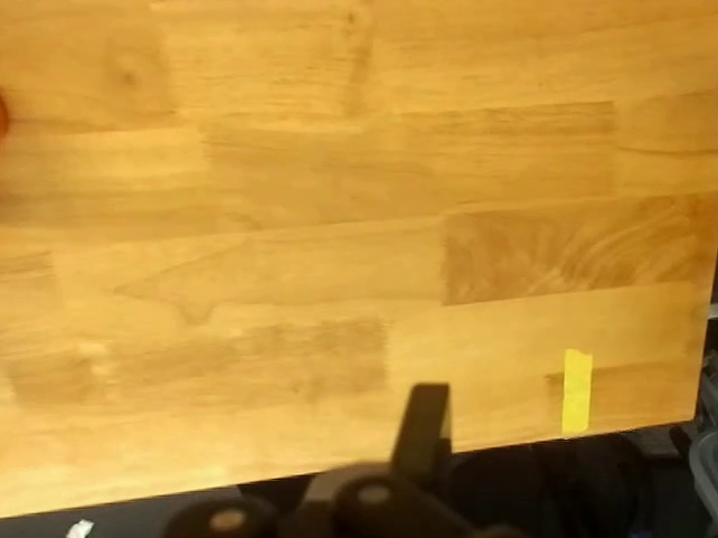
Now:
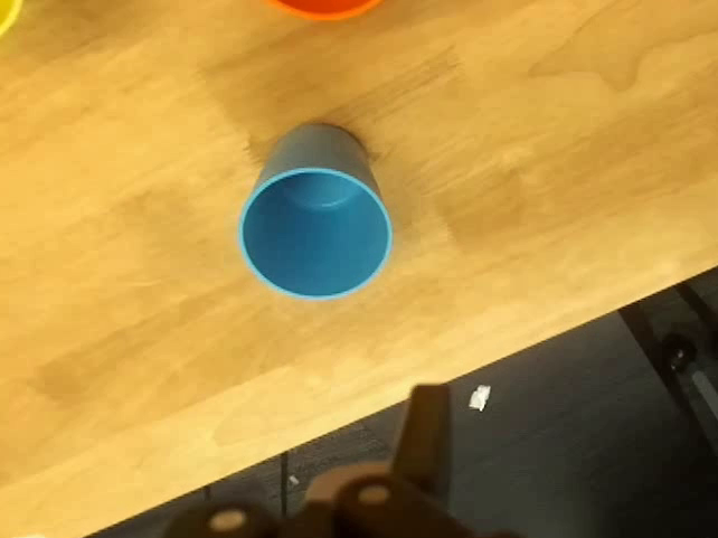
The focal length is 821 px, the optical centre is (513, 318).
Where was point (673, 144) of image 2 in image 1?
[235, 376]
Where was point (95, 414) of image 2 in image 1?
out of view
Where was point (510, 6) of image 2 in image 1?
[107, 238]
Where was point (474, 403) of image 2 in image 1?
[72, 535]
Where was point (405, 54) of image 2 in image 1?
[3, 246]
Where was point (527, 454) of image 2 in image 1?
out of view
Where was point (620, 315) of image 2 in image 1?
[239, 488]
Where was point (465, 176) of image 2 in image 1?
[39, 352]
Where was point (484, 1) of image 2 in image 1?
[84, 228]
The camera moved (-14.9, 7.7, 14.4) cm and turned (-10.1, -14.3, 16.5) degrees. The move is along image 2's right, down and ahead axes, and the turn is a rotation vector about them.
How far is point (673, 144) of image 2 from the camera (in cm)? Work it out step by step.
In image 1: (235, 376)
Lens distortion: small
Corrected for the turn = (235, 376) rotated by (10.1, 14.3, -16.5) degrees = (454, 277)
Disparity in x = 454 - 673 = -219 px
Pixels from centre = 454 - 513 = -59 px
Depth = (focal length × move right - pixels from centre × move ahead) / disparity = (821 × (-14.9) - (-59) × 14.4) / (-219) = (-12232.9 - (-849.6)) / (-219) = -11383.3 / (-219) = 52.0 cm
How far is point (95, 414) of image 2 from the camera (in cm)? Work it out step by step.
In image 1: out of view, so can't triangulate
Depth by eye ≈ 56.5 cm
